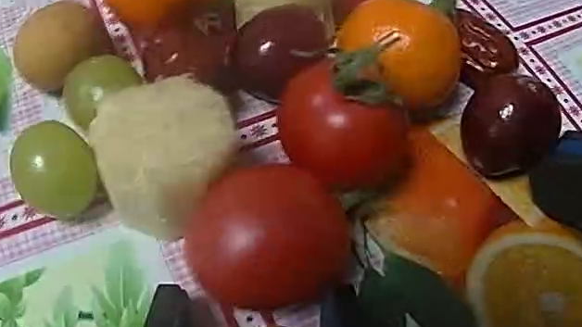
1. For a 5.6 cm opening, is the tomato @ (269, 234) narrow enough? (Y/N)
Y
2. Determine whether the red date @ (490, 55) or the tomato @ (269, 234) is closer to the camera.
tomato
